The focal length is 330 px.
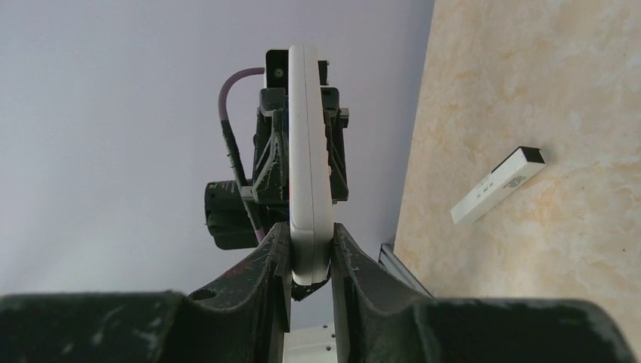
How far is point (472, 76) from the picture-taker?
19.86 inches

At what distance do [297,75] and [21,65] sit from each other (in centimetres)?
71.5

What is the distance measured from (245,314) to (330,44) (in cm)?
71.5

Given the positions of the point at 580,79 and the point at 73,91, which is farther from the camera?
the point at 73,91

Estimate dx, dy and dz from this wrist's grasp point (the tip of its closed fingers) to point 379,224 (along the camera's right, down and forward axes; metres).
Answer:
(0.146, 0.080, 0.646)

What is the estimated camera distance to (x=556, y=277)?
1.113 feet

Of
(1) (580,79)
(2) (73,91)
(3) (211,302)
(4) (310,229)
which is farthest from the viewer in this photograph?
(2) (73,91)

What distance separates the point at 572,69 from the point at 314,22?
1.583 feet

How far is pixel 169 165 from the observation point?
2.251 feet

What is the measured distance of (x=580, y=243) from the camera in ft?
1.04

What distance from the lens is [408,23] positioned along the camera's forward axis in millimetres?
700

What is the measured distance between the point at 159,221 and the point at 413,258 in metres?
0.54

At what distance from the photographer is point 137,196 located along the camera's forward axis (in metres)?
0.69

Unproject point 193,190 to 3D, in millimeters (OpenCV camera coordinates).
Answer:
(-275, 14, 704)

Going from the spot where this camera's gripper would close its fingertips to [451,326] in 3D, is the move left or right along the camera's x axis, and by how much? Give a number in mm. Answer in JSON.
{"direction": "right", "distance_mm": 17}

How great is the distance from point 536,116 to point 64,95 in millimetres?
795

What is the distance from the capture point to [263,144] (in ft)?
0.83

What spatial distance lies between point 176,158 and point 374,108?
0.44 meters

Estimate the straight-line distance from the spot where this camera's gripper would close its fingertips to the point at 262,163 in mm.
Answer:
101

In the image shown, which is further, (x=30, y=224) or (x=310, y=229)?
(x=30, y=224)

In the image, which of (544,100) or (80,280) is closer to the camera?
(544,100)

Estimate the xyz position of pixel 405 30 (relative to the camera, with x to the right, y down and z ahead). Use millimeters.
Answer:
(183, -331, 703)

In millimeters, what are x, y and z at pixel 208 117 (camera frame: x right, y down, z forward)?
(-233, -137, 677)

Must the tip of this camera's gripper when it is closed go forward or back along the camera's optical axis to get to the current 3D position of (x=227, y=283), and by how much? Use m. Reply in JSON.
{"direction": "back", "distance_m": 0.070}

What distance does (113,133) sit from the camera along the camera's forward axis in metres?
0.66

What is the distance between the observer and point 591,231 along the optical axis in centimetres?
30.8

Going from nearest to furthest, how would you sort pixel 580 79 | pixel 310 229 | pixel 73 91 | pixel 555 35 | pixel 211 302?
pixel 211 302, pixel 310 229, pixel 580 79, pixel 555 35, pixel 73 91
